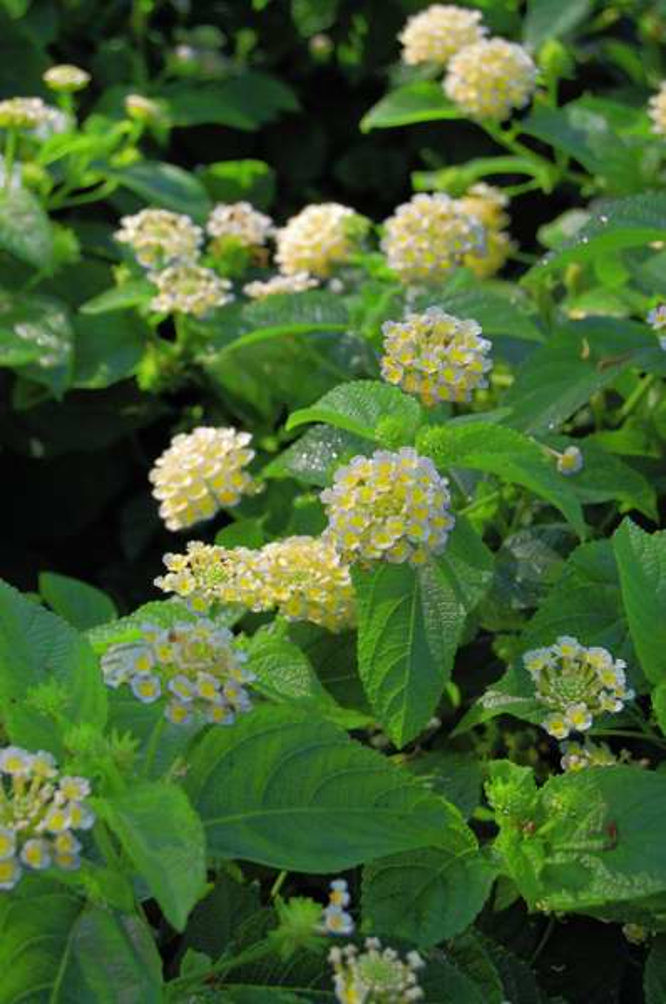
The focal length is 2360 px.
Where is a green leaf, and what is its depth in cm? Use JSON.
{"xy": [307, 795], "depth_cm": 56.4}
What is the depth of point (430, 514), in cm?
59.3
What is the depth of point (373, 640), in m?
0.616
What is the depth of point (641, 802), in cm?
57.8
